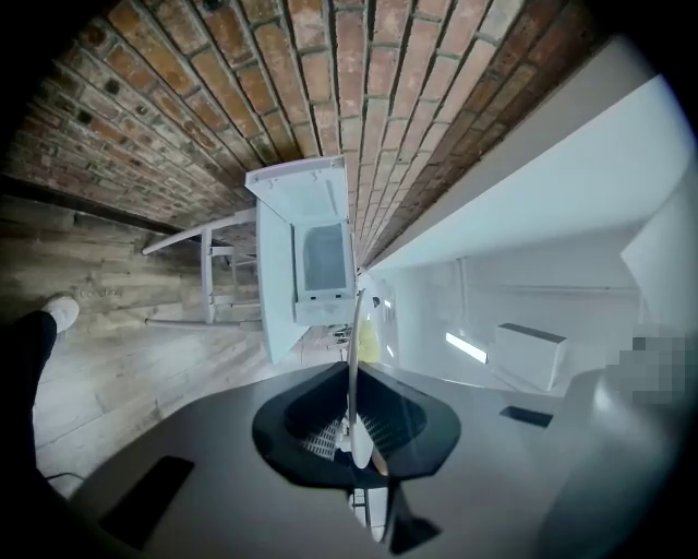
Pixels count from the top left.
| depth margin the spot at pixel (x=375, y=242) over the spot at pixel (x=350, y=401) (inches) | 62.5 |
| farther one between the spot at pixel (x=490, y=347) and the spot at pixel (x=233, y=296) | spot at pixel (x=490, y=347) |
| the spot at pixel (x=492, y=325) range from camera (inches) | 76.5 |
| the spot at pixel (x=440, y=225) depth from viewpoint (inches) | 29.1 |
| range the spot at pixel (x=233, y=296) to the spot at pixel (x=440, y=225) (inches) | 37.6 |
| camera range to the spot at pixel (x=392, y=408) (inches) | 2.7 |
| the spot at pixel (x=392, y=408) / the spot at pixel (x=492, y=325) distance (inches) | 113.0 |
